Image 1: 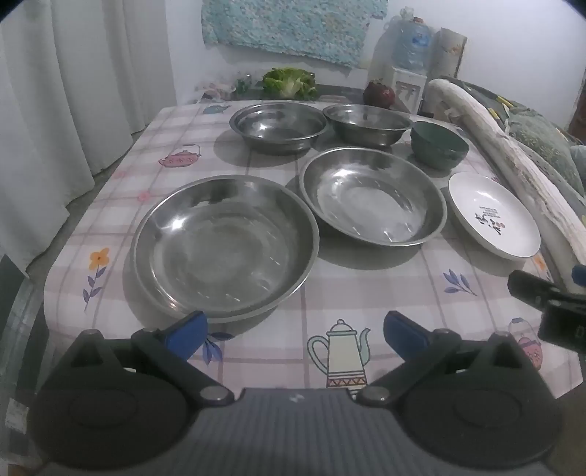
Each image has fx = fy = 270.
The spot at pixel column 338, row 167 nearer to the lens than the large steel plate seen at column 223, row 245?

no

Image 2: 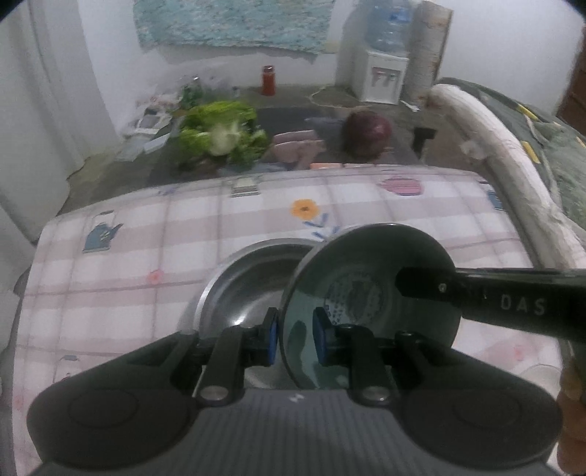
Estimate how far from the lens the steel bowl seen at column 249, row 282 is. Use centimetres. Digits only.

25.2

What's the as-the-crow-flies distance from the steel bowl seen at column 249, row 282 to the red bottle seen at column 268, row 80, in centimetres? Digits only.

164.1

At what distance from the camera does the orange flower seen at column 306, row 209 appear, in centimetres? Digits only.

34.5

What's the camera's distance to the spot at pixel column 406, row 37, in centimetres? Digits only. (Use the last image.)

119.5

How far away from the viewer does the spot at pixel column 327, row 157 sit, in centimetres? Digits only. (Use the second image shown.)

49.8

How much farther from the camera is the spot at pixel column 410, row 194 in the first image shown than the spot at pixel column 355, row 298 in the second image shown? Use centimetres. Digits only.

18.8

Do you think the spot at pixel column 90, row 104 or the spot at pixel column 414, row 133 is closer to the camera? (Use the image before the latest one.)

spot at pixel column 414, row 133

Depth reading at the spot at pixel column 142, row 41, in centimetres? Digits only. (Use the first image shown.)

109.8

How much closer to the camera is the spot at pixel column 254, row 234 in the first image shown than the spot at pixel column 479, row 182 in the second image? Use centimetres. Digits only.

10.8

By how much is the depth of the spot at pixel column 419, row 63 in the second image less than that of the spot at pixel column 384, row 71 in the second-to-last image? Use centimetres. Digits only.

36.8

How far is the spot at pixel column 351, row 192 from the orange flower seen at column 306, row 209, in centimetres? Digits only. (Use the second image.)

7.3

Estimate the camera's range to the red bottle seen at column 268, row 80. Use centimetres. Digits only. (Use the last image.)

146.9

